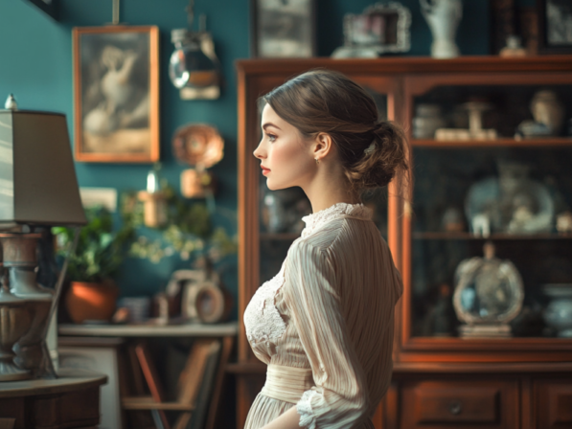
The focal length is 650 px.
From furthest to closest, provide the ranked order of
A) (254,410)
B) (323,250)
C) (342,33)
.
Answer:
(342,33), (254,410), (323,250)

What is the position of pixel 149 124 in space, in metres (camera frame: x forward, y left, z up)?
(3.46, 0.72, 0.47)

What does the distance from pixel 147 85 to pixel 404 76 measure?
1392 mm

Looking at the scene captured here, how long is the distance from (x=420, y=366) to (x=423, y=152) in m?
0.97

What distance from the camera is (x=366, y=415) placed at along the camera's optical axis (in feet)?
3.55

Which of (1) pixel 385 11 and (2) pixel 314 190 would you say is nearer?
(2) pixel 314 190

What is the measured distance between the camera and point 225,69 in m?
3.45

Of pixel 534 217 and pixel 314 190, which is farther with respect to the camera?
pixel 534 217

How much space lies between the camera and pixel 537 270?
9.88ft

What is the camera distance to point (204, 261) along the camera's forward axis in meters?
3.22

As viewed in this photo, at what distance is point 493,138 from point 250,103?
112 centimetres

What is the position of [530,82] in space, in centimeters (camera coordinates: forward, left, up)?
(289, -110, 59)

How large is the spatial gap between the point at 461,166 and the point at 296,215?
0.80 metres

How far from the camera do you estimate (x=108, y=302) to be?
3.18 meters

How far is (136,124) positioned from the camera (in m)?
3.47

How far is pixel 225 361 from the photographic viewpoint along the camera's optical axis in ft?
10.00

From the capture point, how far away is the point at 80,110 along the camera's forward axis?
137 inches

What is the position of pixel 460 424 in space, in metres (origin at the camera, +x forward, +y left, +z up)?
(2.78, -0.75, -0.90)

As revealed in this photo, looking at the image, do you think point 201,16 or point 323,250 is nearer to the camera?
point 323,250

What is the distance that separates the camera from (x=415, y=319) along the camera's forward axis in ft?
9.72

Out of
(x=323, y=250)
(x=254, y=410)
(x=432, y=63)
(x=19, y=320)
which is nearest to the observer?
(x=323, y=250)

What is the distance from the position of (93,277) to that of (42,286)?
1.15 metres

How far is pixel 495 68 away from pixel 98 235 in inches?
81.6
